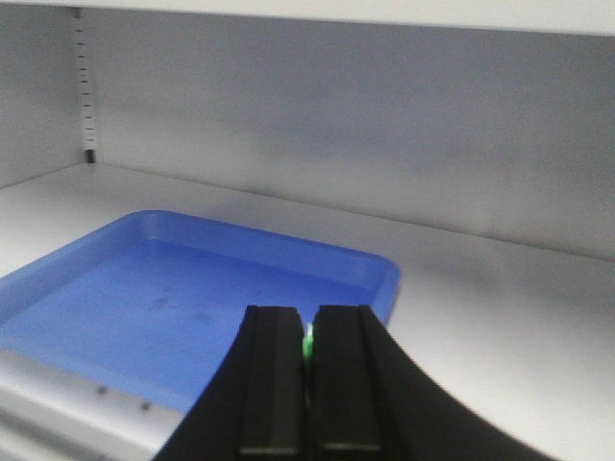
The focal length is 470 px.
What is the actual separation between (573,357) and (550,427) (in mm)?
96

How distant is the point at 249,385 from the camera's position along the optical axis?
0.084m

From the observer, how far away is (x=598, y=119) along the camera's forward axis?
536 mm

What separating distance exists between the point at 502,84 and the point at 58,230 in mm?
561

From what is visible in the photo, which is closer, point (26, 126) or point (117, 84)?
point (26, 126)

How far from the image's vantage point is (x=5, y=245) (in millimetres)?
545

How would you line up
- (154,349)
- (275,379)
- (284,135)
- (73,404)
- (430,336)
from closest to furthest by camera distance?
(275,379) → (73,404) → (154,349) → (430,336) → (284,135)

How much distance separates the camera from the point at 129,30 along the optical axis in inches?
28.41

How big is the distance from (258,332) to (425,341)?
0.347 meters

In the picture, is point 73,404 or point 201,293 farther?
point 201,293

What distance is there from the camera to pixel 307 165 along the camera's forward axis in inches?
27.27

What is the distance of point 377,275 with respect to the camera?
1.565 ft

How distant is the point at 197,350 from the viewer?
1.267 feet

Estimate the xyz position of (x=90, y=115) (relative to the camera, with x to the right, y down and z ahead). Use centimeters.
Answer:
(-36.2, -16.7, 80.1)

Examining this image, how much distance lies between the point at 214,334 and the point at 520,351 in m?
0.264

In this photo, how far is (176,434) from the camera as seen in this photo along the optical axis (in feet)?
0.228

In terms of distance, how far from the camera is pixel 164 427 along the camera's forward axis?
318mm

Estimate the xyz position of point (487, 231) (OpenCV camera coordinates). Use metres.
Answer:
(0.237, 0.022, 0.628)

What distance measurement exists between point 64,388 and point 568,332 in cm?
42.7

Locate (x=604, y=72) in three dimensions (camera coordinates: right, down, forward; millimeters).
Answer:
(322, -155, 518)

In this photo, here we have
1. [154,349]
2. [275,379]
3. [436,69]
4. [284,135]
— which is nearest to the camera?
[275,379]

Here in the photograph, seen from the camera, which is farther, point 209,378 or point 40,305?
point 40,305

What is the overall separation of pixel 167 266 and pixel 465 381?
313 mm
